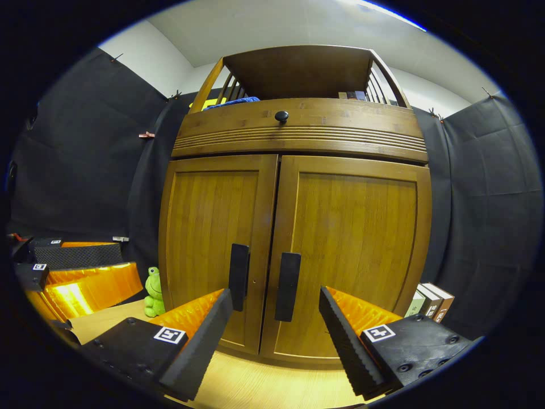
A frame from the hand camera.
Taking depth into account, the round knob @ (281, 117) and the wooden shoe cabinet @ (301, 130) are 0.048 meters apart.
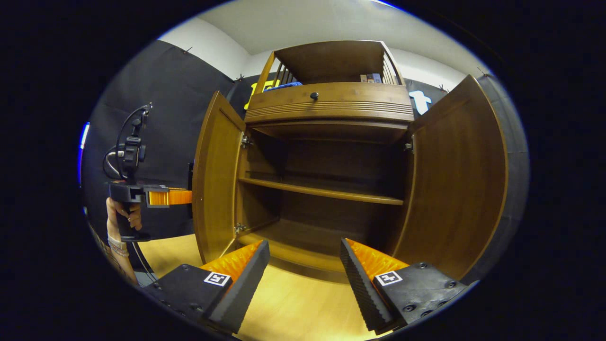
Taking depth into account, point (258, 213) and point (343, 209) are 0.429 meters apart.
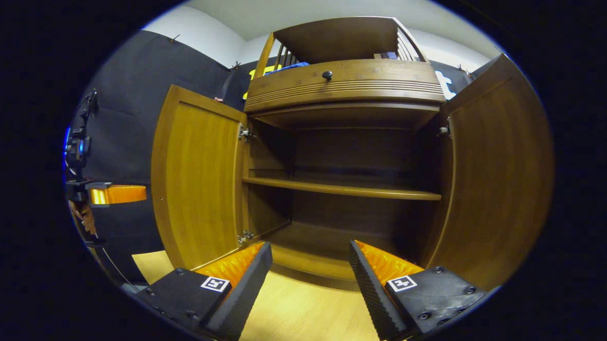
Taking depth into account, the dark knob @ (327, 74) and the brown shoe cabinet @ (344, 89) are 0.065 meters apart.
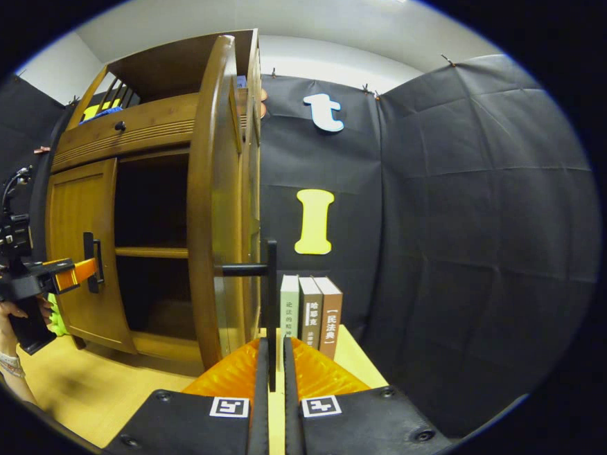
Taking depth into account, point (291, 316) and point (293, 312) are 0.012 meters apart.
